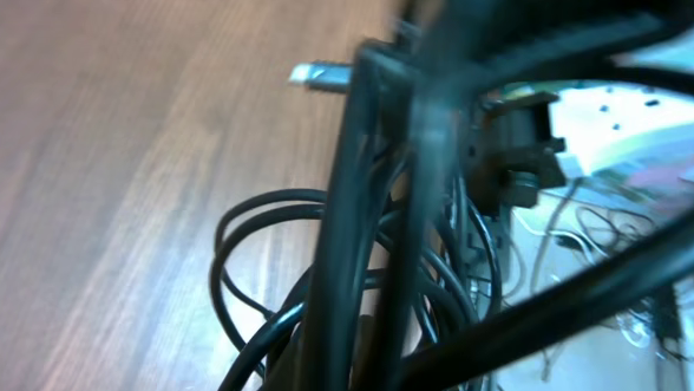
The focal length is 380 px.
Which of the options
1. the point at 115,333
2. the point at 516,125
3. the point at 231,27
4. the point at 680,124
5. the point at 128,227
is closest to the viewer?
the point at 680,124

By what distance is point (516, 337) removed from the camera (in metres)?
0.059

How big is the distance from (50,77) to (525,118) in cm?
54.3

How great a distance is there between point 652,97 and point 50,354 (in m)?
0.557

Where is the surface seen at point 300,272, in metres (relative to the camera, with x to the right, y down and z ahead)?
(-0.051, 0.084, 0.418)

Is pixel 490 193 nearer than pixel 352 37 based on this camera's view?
Yes

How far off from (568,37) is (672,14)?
20mm

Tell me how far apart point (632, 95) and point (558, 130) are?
0.055 meters

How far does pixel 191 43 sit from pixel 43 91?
0.610ft

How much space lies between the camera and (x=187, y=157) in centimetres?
45.1

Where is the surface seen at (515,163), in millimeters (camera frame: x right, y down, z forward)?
(140, -26, 318)

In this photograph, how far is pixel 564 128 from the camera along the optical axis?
307 mm

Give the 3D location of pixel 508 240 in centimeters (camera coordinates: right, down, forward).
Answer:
(18.1, 5.0, 43.0)

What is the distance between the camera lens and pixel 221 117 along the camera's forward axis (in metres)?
0.478

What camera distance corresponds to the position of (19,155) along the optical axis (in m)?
0.426

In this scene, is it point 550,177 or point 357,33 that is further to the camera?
point 357,33

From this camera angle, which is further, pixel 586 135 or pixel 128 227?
pixel 128 227

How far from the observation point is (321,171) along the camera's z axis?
468 mm

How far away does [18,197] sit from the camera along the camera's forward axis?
40.8cm

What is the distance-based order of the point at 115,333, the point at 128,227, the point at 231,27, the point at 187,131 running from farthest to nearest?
the point at 231,27
the point at 187,131
the point at 128,227
the point at 115,333

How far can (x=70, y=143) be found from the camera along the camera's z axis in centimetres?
43.9

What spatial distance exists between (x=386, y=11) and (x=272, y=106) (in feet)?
0.814

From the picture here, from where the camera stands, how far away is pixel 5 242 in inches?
15.30
